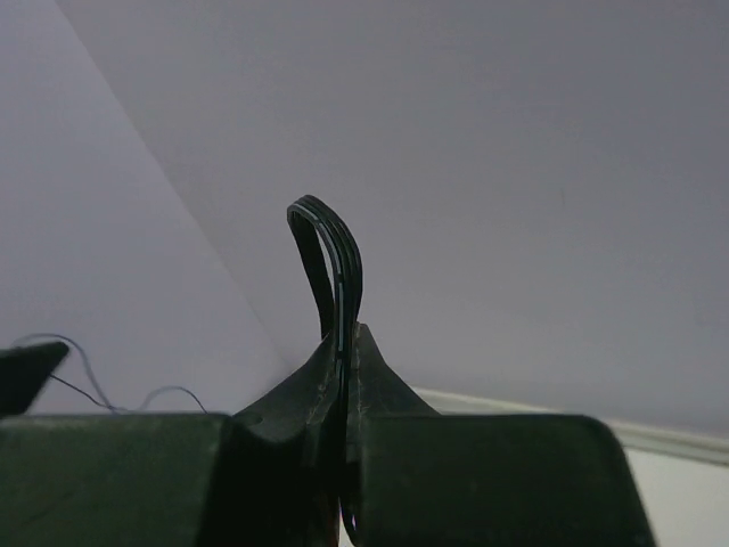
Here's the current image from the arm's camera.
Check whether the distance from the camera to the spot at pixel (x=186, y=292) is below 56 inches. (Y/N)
Y.
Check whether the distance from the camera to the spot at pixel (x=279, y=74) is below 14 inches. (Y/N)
N.
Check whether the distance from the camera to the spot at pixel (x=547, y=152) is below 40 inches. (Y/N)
Y.
